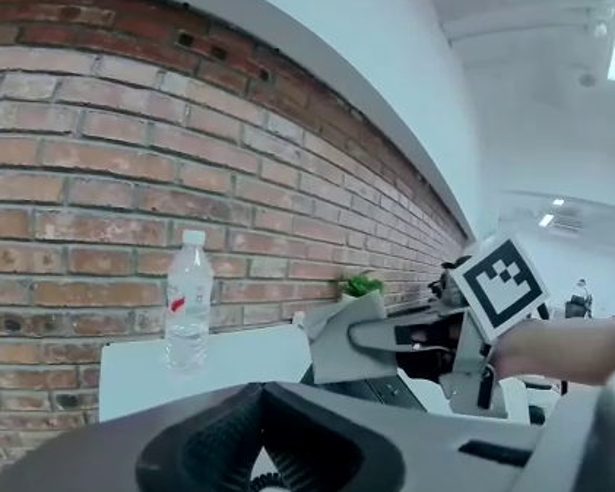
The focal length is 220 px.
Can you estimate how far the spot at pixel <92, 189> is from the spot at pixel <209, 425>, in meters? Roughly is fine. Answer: 0.41 meters
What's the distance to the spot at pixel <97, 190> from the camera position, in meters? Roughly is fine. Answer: The camera is 0.26 meters from the spot at pixel <97, 190>.
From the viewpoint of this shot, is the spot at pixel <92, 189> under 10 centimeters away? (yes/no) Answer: no
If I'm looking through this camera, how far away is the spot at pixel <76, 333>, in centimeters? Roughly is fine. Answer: 24 centimeters or so.
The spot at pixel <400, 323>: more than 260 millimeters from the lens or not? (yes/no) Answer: no
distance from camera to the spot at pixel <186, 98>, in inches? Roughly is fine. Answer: The depth is 14 inches.
